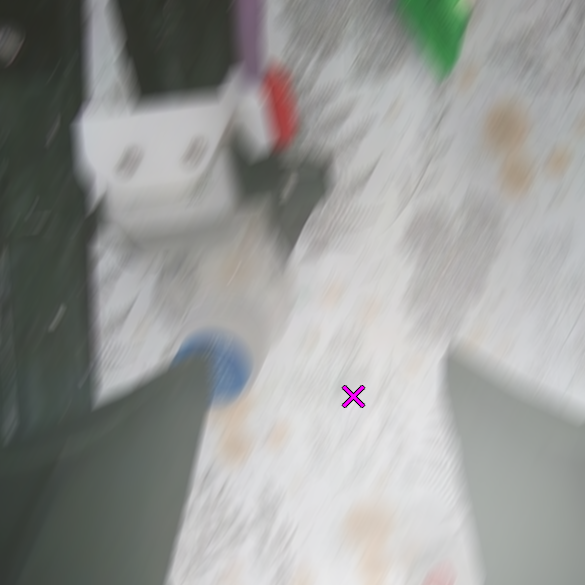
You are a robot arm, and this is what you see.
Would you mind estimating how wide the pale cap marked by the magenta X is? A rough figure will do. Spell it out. Thirty-two millimetres.
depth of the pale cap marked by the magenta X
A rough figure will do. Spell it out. Four hundred six millimetres.
